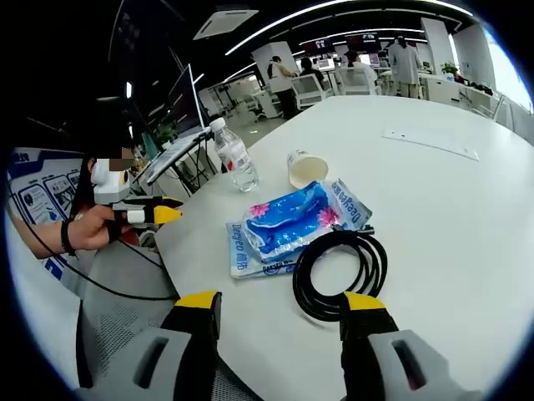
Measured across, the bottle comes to 56mm.
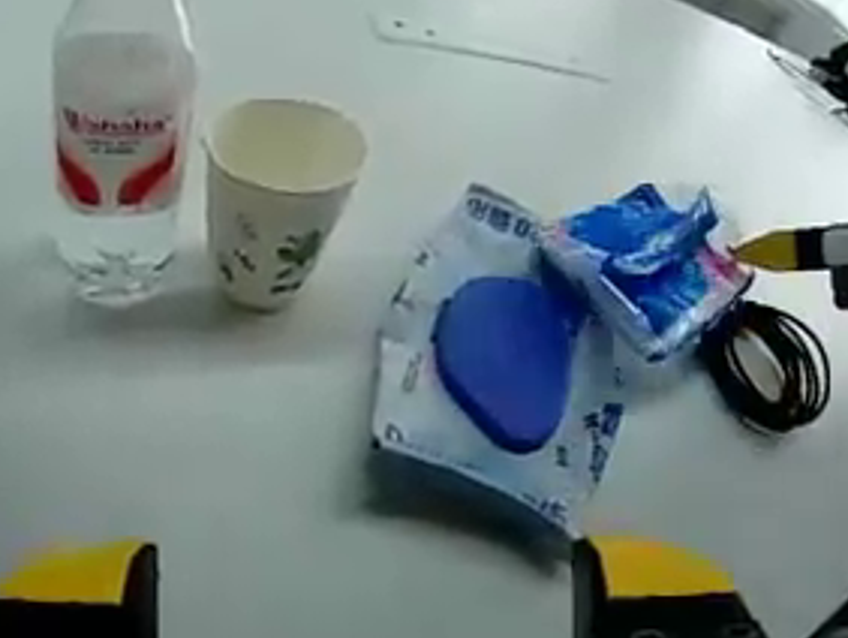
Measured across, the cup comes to 55mm.
